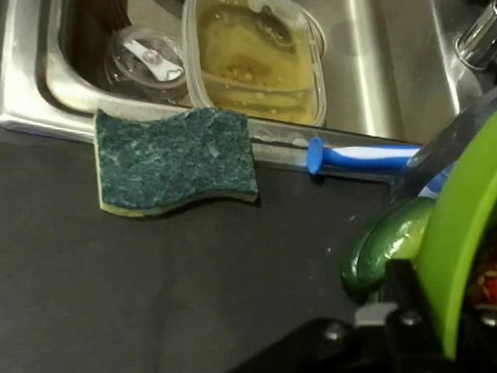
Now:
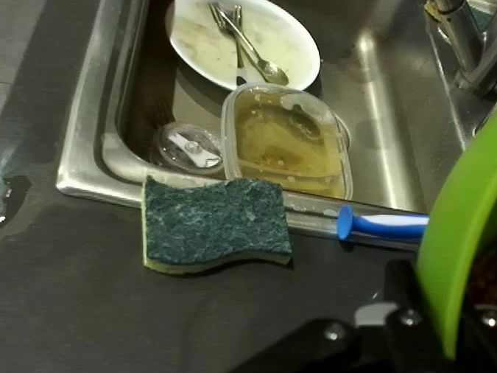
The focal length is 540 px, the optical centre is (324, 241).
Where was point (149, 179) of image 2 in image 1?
[100, 112]
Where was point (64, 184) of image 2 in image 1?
[5, 118]
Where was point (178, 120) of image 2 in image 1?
[134, 24]
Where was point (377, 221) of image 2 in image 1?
[350, 154]
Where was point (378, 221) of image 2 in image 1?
[351, 154]
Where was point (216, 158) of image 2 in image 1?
[178, 70]
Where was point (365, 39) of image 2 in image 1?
out of view
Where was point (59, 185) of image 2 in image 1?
out of view
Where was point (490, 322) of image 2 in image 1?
on the gripper
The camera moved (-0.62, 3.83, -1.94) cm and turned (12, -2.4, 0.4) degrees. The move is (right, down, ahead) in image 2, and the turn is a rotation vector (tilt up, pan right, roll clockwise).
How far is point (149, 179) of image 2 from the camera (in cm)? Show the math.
Match in image 1: (100, 112)
Lens distortion: small
With the camera's turn undone = (100, 112) rotated by (-12, 2.4, -0.4) degrees = (131, 230)
Parallax in y = 230 - 179 = 51 px
Pixels from centre = 230 - 241 = -11 px
Depth = (focal length * move down - pixels from centre * move ahead) / parallax = (540 * 3.83 - (-11) * (-1.94)) / 51 = (2068.2 - 21.34) / 51 = 2046.86 / 51 = 40.1 cm
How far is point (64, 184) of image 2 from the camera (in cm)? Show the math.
Match in image 1: (5, 118)
Lens distortion: small
With the camera's turn undone = (5, 118) rotated by (-12, 2.4, -0.4) degrees = (42, 237)
Parallax in y = 237 - 184 = 53 px
Pixels from centre = 237 - 241 = -4 px
Depth = (focal length * move down - pixels from centre * move ahead) / parallax = (540 * 3.83 - (-4) * (-1.94)) / 53 = (2068.2 - 7.76) / 53 = 2060.44 / 53 = 38.9 cm
